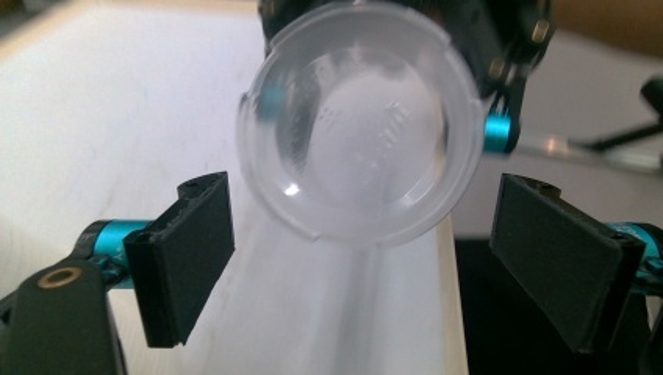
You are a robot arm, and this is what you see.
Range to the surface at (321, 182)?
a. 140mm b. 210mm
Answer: a. 140mm
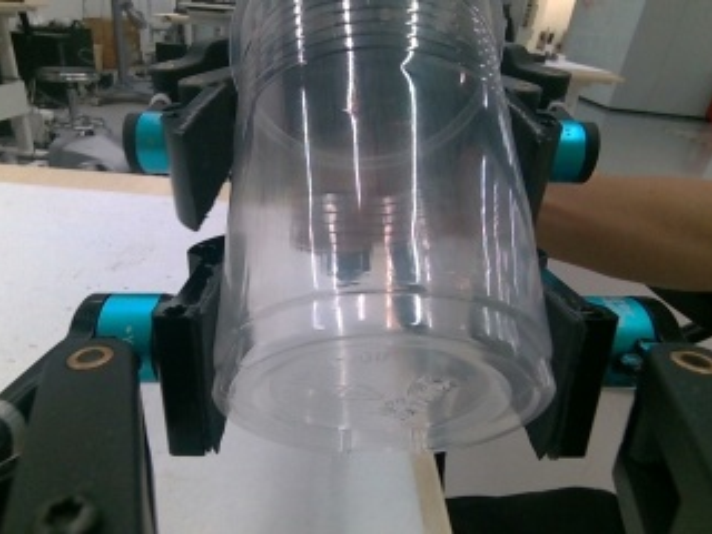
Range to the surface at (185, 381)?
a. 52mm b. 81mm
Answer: b. 81mm
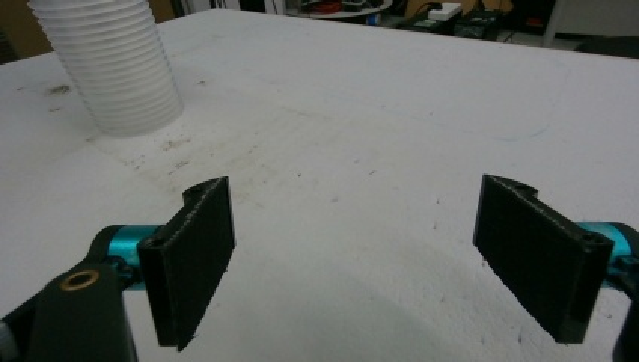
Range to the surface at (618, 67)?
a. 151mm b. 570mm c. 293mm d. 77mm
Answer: c. 293mm
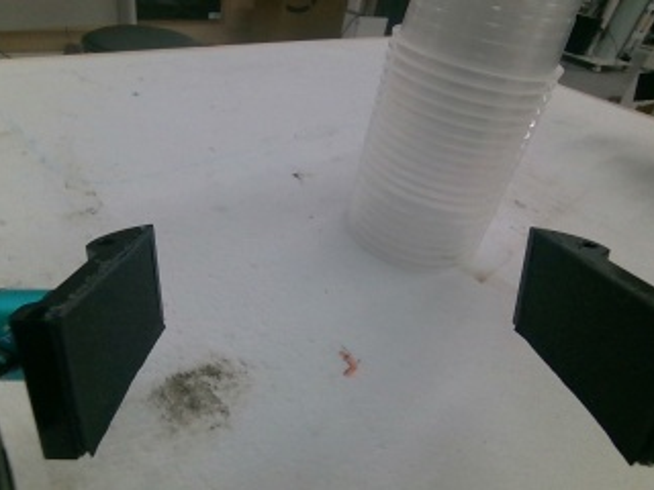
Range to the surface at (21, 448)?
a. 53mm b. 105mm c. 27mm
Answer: b. 105mm
